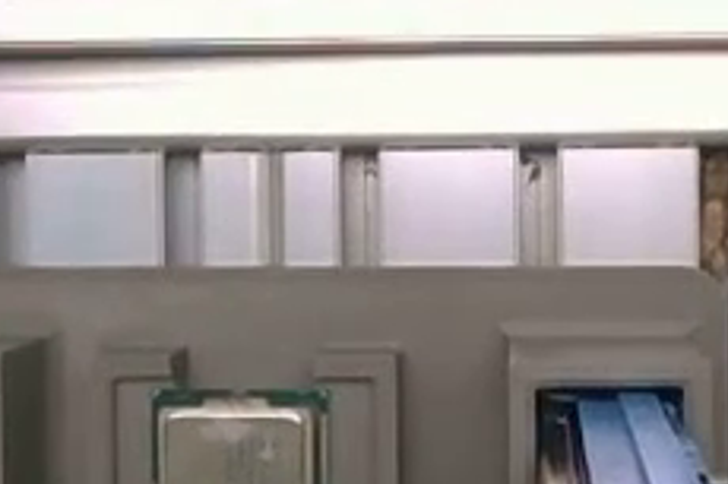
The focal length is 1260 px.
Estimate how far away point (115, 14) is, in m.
0.276
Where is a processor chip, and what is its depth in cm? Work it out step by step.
Location: (232, 453)
Edges: (156, 477), (321, 477)
Size in pixels = 321 - 156 = 165 px
Real size ~ 3.4 cm
Depth = focal length * real size / size in pixels = 1260 * 3.4 / 165 = 26.0 cm
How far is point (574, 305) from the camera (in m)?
0.269
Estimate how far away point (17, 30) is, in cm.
27.6
